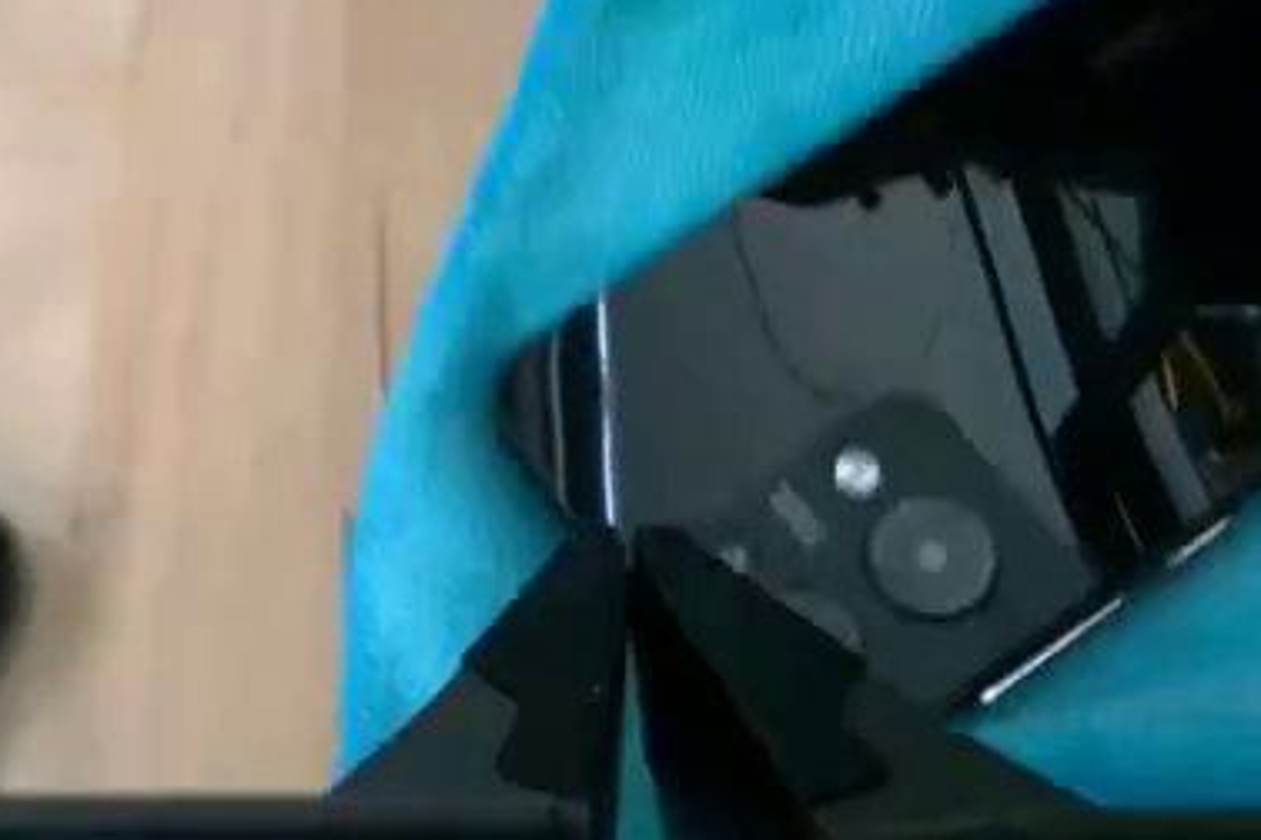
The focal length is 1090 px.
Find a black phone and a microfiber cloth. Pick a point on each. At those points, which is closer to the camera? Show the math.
Black phone: pixel (954, 386), depth ≈ 15.2 cm
Microfiber cloth: pixel (724, 18), depth ≈ 18.6 cm
Depths: 15.2 < 18.6
Closer to the camera: black phone
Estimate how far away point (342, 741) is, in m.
0.15
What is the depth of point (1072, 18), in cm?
17.5
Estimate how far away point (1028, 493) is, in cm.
14.4
